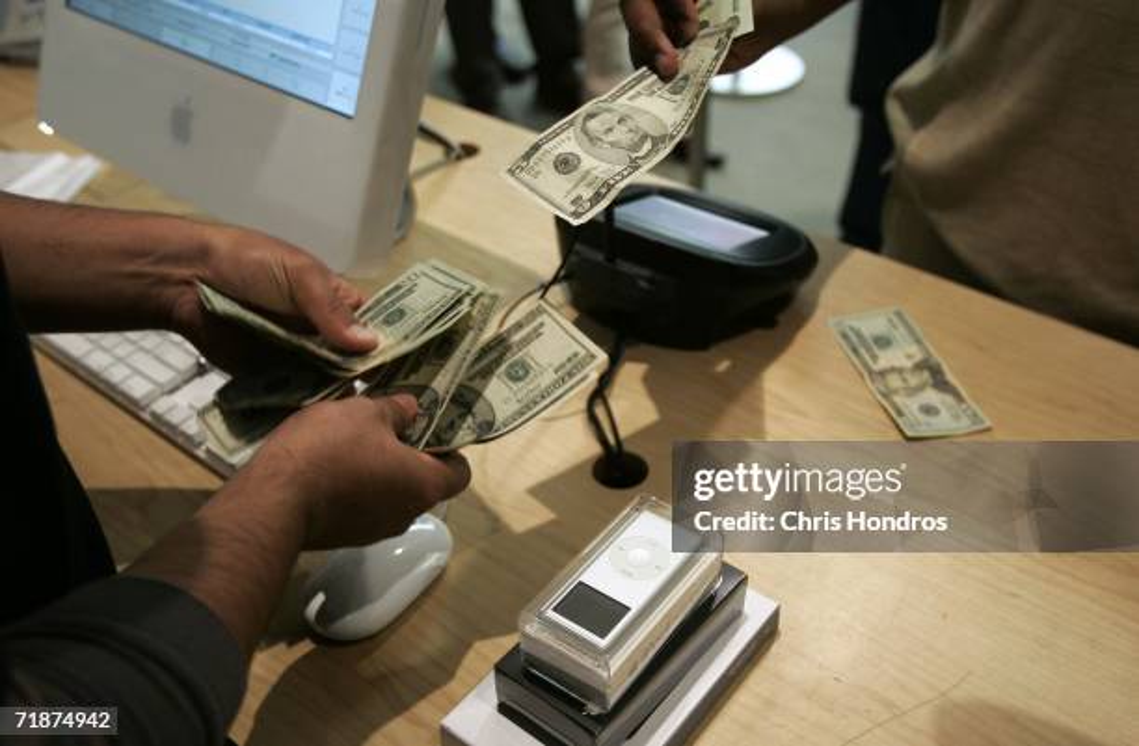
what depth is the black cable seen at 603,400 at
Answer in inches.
37.9
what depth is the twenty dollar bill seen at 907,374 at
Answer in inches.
38.6
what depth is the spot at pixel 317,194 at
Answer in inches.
38.9
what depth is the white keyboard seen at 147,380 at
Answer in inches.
38.9
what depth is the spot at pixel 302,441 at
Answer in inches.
31.0
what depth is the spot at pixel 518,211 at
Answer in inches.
46.8
